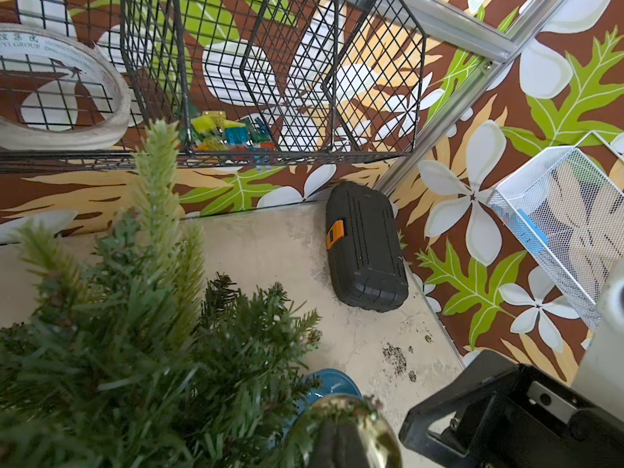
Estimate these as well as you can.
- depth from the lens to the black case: 59.7 cm
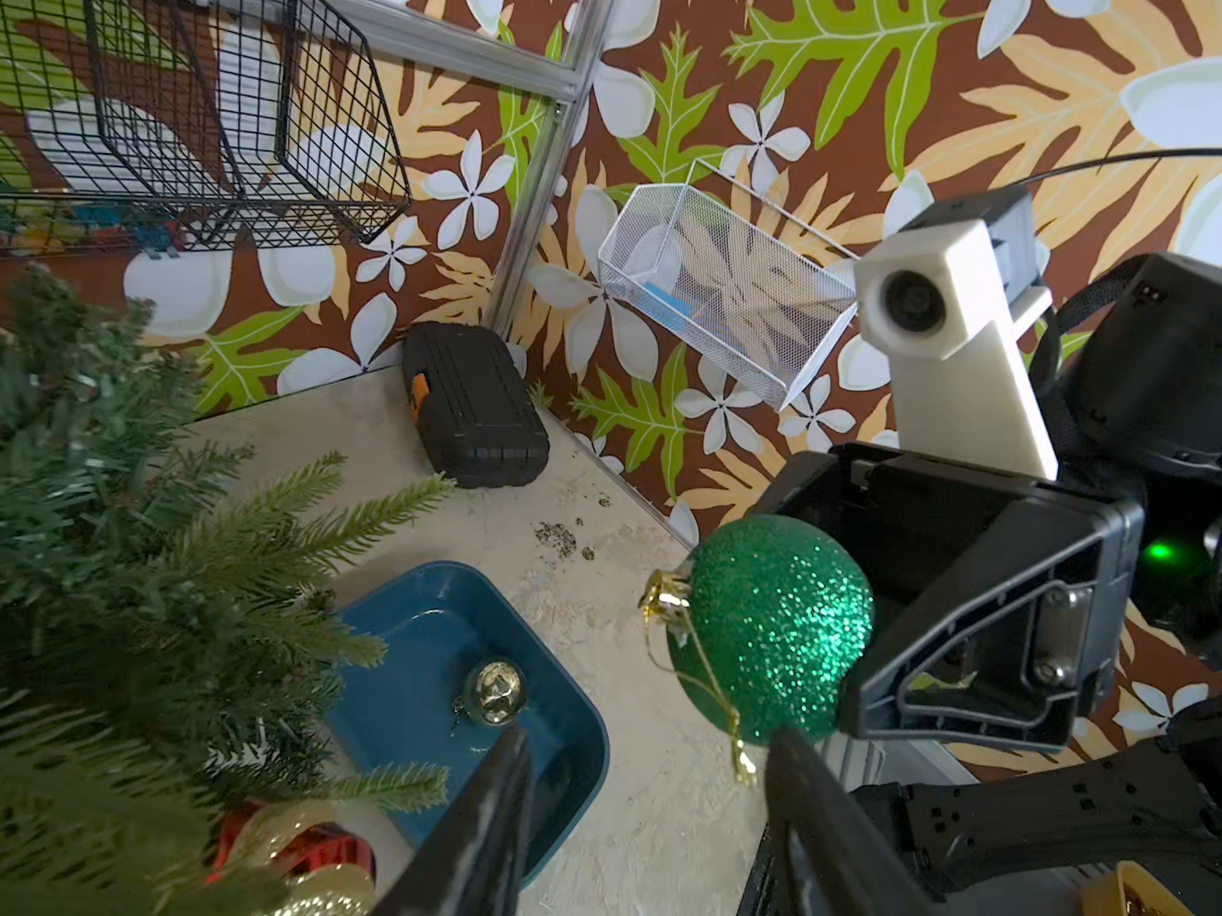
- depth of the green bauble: 12.6 cm
